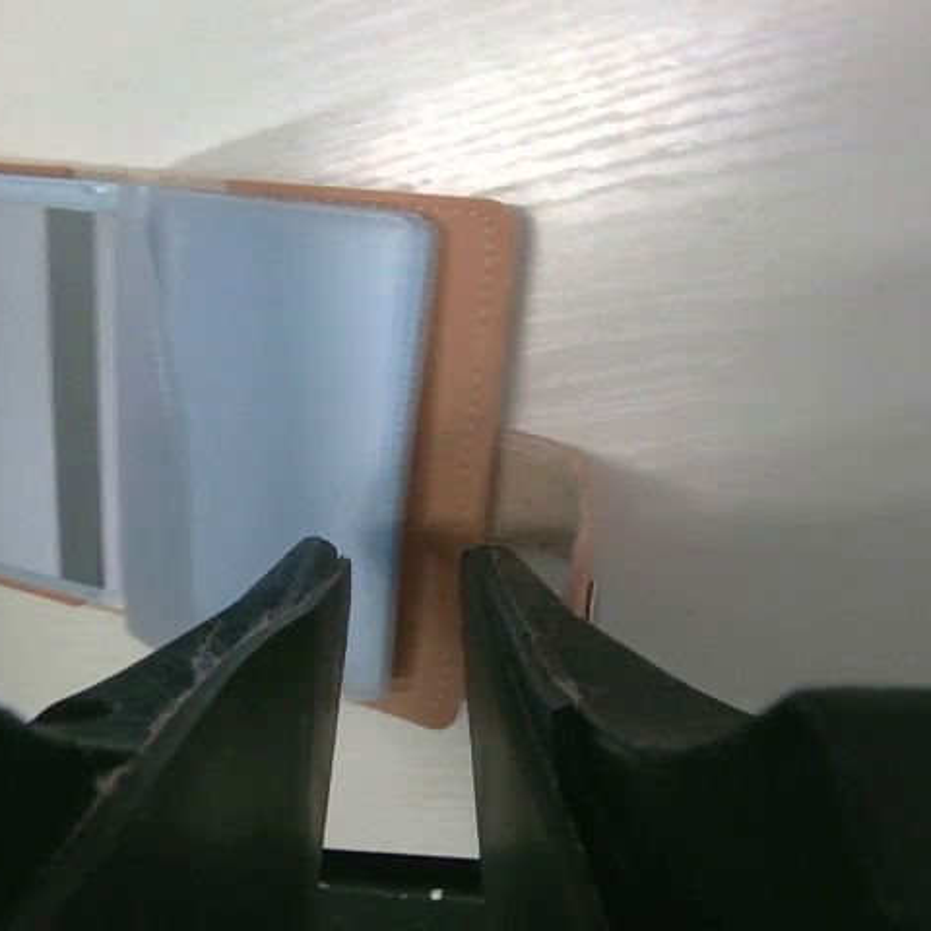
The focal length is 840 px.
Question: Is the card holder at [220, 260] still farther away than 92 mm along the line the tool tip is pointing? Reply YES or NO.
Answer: NO

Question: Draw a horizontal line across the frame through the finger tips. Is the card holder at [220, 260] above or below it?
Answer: above

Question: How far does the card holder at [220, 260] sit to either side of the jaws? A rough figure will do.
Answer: left: 37 mm

